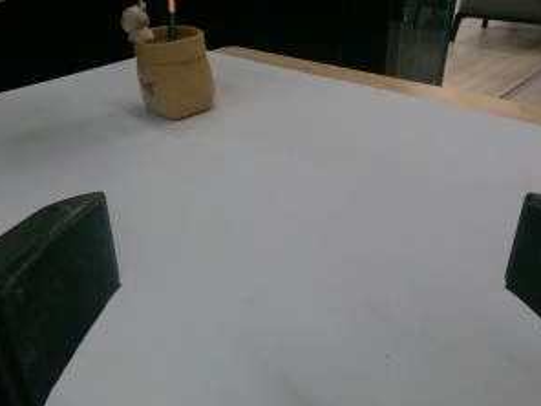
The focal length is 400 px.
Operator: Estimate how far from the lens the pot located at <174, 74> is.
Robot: 38.5 centimeters
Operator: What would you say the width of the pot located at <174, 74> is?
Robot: 7.2 centimeters
